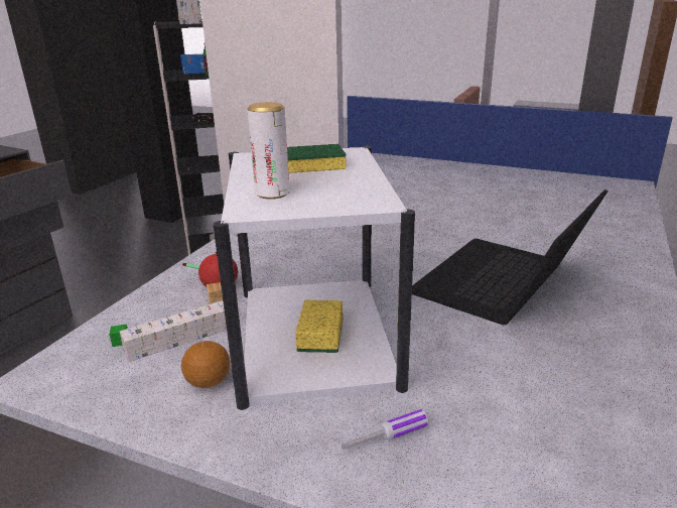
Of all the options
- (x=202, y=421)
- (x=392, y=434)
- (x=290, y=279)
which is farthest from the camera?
(x=290, y=279)

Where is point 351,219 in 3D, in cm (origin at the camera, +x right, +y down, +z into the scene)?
(1.8, -4.8, 77.1)

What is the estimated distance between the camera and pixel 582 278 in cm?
123.5

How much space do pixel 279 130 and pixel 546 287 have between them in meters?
0.722

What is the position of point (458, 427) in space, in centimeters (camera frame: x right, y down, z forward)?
(18.1, 26.1, 82.8)

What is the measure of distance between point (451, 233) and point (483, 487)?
84.2cm

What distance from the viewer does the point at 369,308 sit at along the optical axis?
1.111 metres

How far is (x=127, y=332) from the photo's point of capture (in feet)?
3.304

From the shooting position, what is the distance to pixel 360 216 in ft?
2.529

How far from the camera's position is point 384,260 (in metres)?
1.341

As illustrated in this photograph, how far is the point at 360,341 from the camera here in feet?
3.317

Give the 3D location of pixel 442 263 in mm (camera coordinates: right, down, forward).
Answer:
(244, 22, 1293)

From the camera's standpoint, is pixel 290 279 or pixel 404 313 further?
pixel 290 279

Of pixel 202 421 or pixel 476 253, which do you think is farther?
pixel 476 253

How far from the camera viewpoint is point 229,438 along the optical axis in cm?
82.3

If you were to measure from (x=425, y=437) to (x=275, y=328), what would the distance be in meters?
0.372

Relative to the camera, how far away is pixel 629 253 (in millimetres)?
1345

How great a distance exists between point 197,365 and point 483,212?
1.015m

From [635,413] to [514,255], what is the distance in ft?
1.763

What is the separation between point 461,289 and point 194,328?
21.67 inches

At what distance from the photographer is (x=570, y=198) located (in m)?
1.705

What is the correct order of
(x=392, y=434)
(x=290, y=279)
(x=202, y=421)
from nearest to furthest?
(x=392, y=434) < (x=202, y=421) < (x=290, y=279)
